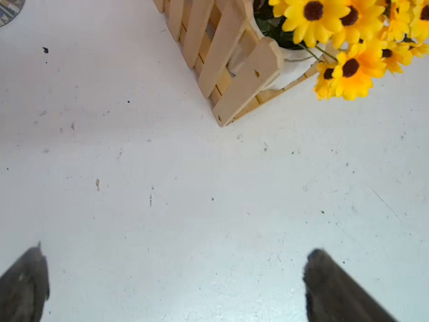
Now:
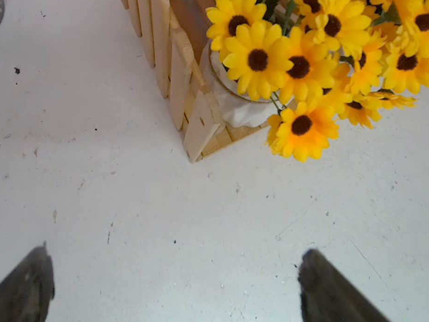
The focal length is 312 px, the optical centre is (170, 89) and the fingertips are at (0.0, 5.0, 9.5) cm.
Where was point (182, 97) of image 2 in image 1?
[221, 60]
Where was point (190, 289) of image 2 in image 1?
[230, 240]
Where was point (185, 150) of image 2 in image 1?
[215, 115]
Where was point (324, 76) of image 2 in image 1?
[373, 21]
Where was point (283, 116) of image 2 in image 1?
[338, 59]
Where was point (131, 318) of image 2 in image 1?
[179, 270]
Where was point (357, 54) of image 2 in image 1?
[398, 1]
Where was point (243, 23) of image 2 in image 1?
out of view
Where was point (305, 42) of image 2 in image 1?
out of view
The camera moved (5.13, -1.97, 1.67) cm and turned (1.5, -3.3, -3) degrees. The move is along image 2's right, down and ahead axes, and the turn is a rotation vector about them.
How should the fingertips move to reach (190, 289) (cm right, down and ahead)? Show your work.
Same point in image 1: (230, 240)
Lens distortion: small
Corrected for the turn = (230, 240) rotated by (-1.5, 3.3, 3) degrees = (241, 256)
Shift in x = 241 - 190 = 51 px
Pixels from centre = 241 - 170 = 71 px
Depth = (focal length * move right - pixels from centre * move ahead) / shift = (312 * 5.13 - 71 * 1.67) / 51 = (1600.56 - 118.57) / 51 = 1481.99 / 51 = 29.1 cm
Right of the camera ~ 1.9 cm
Down from the camera ~ 17.5 cm
Offset = (right, down, depth) - fingertips = (1.9, 17.5, 29.1) - (0.0, 5.0, 9.5) = (1.9, 12.5, 19.6) cm
Is that point where the fingertips would close? no
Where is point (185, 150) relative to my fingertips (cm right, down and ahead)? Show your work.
Same point in image 1: (215, 115)
Lens distortion: small
Corrected for the turn = (215, 115) rotated by (-1.5, 3.3, 3) degrees = (232, 126)
Shift in x = 232 - 185 = 47 px
Pixels from centre = 232 - 170 = 62 px
Depth = (focal length * move right - pixels from centre * move ahead) / shift = (312 * 5.13 - 62 * 1.67) / 47 = (1600.56 - 103.54) / 47 = 1497.02 / 47 = 31.9 cm
Right of the camera ~ 1.5 cm
Down from the camera ~ 5.8 cm
Offset = (right, down, depth) - fingertips = (1.5, 5.8, 31.9) - (0.0, 5.0, 9.5) = (1.5, 0.8, 22.4) cm
Is that point where the fingertips would close? no
